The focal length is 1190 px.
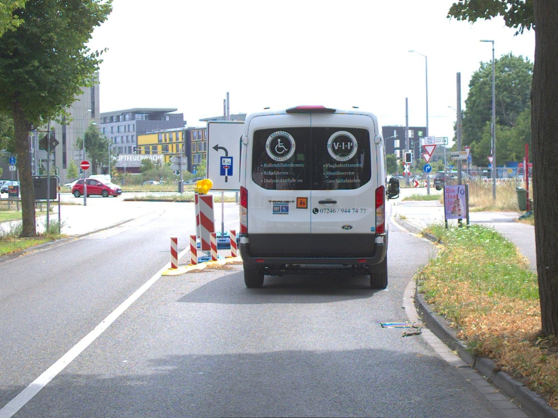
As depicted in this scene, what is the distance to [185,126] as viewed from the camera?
1077 inches

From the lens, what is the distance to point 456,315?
1247 centimetres

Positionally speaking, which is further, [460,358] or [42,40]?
[42,40]

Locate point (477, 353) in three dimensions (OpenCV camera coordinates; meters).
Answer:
(1.65, 1.19, 9.91)

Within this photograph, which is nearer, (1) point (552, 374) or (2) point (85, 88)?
(1) point (552, 374)

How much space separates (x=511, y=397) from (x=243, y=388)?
76.2 inches

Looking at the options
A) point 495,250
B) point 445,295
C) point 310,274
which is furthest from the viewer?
point 495,250

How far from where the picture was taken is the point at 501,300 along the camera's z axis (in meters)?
13.5

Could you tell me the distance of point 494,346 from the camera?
978cm

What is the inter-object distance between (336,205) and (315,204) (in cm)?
28

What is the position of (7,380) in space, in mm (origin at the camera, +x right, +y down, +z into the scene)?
(-2034, 1281, 8992)

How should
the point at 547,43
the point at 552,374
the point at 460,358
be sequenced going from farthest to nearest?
the point at 460,358, the point at 547,43, the point at 552,374

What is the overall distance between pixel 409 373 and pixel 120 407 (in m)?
2.63

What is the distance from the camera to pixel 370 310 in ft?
46.5

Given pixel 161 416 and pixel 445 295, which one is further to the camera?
pixel 445 295

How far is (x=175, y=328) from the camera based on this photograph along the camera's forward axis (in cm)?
1231

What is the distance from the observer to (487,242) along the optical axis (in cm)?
2458

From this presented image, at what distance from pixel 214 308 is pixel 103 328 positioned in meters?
2.31

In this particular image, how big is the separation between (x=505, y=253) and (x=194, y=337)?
10739 millimetres

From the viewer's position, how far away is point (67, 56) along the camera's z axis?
30.2 metres

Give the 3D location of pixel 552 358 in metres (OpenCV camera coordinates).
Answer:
(2.05, 1.11, 8.95)

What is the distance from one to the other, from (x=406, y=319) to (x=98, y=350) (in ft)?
13.5

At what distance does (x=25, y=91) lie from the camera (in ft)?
98.4
